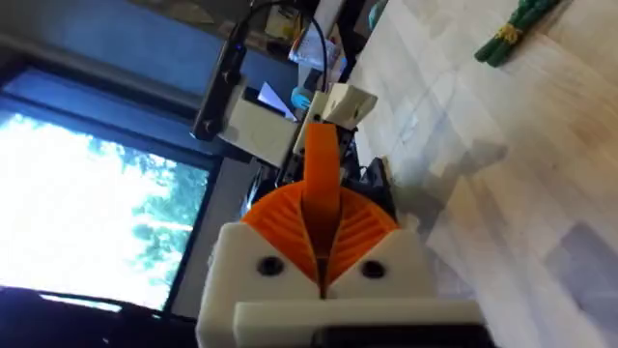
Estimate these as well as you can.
Operator: How far off is point x=415, y=278 from whoever took this picture? Report lengths in meters. Tell me briefly.
Robot: 0.13 m.
Operator: For this image, determine the depth of point x=119, y=272. Report lengths in meters. Tell me briefly.
Robot: That's 2.39 m.
Operator: Depth to point x=526, y=17, please. Report lengths in meters. Tell me briefly.
Robot: Maybe 0.37 m.
